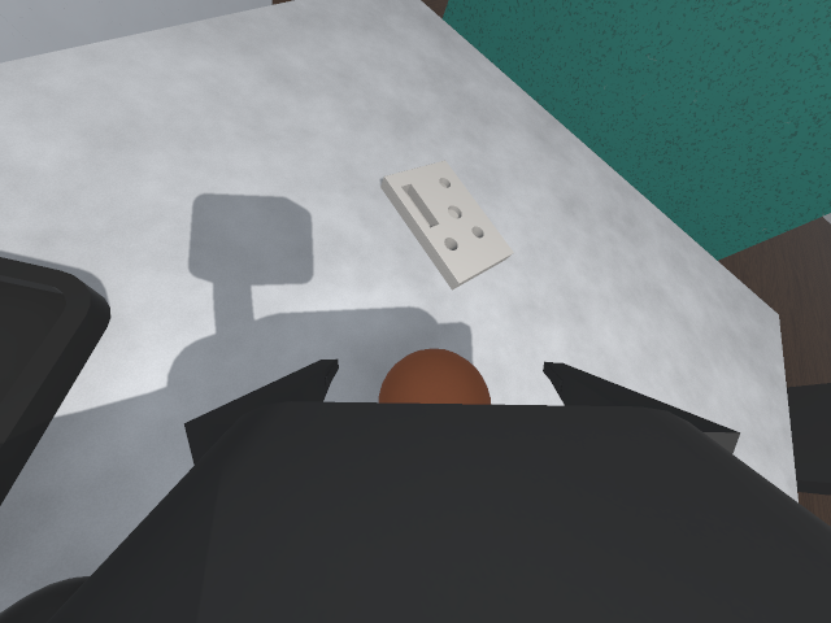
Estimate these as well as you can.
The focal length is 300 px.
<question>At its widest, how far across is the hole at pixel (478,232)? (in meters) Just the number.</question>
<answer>0.012</answer>
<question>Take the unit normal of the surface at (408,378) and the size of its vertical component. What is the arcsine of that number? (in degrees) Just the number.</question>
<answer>38</answer>
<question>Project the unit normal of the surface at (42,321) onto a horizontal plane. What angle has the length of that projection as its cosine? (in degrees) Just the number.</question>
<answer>90</answer>
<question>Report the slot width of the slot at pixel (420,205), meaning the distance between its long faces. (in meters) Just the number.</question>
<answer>0.011</answer>
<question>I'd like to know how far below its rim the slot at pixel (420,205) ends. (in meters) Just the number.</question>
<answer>0.011</answer>
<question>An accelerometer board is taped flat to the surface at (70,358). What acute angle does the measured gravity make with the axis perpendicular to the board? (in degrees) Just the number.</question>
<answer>90</answer>
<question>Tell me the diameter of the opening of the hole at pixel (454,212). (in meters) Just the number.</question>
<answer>0.014</answer>
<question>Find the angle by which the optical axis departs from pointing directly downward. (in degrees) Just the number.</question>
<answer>30</answer>
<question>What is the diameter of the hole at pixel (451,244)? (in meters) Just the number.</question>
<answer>0.012</answer>
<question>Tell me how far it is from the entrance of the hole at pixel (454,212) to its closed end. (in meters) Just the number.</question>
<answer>0.005</answer>
